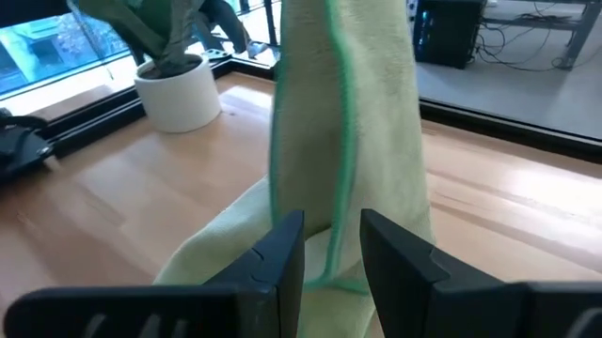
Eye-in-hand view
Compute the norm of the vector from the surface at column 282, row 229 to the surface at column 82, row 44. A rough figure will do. 342 centimeters.
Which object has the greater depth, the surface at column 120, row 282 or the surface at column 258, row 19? The surface at column 258, row 19.
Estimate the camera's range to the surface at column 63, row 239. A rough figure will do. 28 centimeters.
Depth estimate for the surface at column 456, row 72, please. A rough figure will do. 249 centimeters.
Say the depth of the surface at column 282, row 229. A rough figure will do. 9 centimeters.
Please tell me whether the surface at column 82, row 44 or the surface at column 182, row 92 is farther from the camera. The surface at column 82, row 44.
